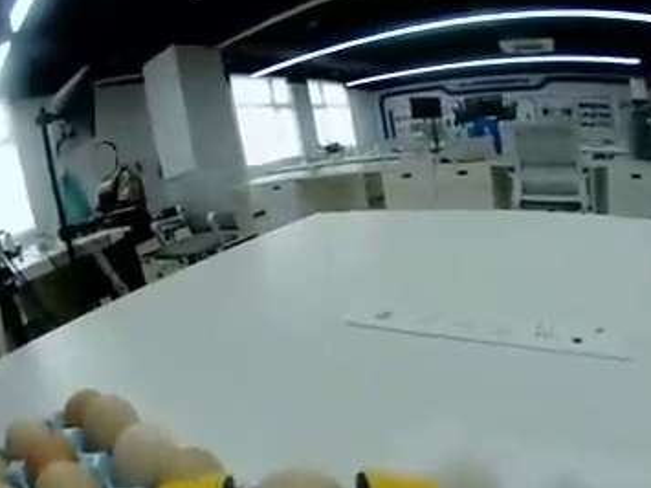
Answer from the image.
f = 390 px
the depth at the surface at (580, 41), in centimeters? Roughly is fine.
456 centimeters
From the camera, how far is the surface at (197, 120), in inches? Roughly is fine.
159 inches
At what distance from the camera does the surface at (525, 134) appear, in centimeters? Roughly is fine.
204 centimeters
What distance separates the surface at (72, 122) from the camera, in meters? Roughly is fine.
1.47 meters
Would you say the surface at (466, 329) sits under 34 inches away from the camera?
yes
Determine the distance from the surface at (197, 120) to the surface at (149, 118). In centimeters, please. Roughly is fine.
118 centimeters
